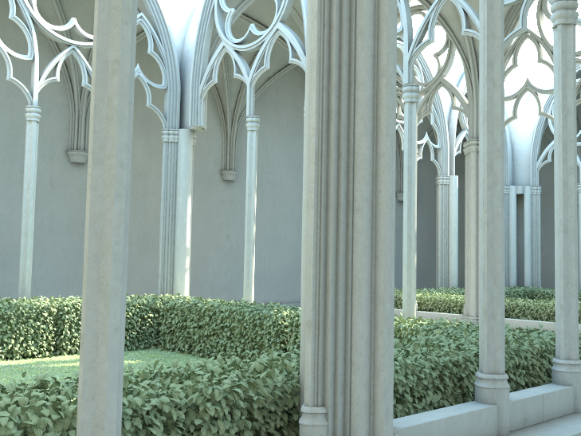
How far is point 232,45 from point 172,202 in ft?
10.4

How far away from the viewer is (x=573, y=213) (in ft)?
20.8

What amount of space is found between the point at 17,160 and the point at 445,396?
12751mm

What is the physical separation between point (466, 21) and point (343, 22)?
5.49 metres

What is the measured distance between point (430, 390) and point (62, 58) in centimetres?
912

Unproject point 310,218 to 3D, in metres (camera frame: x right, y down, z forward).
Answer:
(0.12, 0.00, 4.11)

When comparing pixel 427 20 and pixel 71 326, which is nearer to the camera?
pixel 427 20

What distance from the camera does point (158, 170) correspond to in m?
18.3

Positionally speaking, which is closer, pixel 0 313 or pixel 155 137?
pixel 0 313

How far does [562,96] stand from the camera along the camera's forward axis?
639 centimetres

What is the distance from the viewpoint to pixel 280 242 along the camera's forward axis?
21266 mm

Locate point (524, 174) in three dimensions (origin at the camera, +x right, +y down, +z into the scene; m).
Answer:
(7.48, -1.41, 22.71)

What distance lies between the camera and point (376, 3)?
4217 mm

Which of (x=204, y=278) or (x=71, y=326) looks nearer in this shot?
(x=71, y=326)

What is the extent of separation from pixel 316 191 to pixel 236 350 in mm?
6711

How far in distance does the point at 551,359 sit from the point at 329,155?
3981 millimetres

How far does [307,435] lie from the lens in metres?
4.00

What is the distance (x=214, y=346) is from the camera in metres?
10.8

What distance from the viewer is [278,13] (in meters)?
11.6

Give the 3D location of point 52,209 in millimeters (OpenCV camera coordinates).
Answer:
(-5483, -203, 16255)

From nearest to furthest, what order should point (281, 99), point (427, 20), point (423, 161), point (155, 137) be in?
point (427, 20) < point (155, 137) < point (281, 99) < point (423, 161)

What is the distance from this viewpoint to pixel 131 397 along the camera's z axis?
3682 millimetres

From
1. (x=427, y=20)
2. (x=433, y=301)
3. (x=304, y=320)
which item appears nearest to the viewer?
(x=304, y=320)
